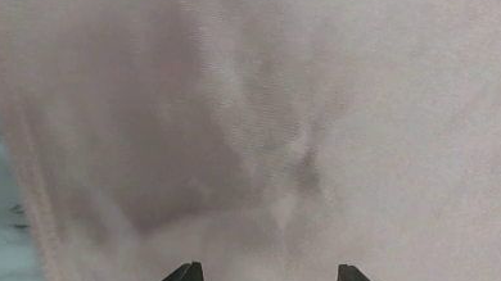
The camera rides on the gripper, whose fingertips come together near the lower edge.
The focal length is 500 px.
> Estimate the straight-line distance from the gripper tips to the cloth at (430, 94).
From the fingertips, the distance to the cloth comes to 83 mm.
